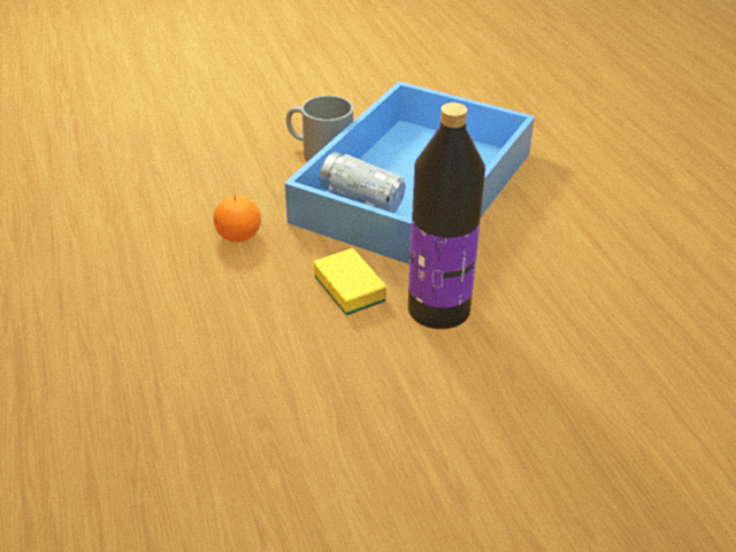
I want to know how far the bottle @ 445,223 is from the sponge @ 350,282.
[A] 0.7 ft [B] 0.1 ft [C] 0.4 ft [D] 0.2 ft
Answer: A
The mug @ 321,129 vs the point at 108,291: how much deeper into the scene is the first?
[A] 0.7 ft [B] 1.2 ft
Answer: A
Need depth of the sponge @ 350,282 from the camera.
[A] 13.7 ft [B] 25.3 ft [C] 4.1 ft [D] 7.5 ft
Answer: C
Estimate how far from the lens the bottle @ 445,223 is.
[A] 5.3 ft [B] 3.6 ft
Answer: B
